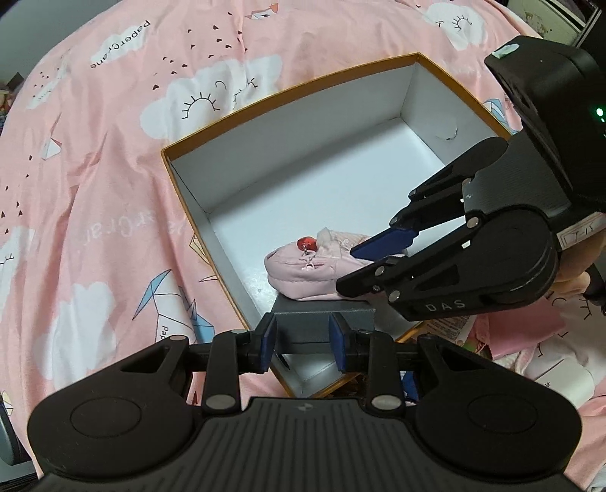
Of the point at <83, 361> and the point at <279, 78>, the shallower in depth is the point at <83, 361>.
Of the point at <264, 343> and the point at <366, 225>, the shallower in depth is the point at <264, 343>.
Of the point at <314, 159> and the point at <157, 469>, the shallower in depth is the point at <157, 469>.
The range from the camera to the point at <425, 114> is 302 mm.
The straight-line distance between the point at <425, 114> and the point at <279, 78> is 203 mm.
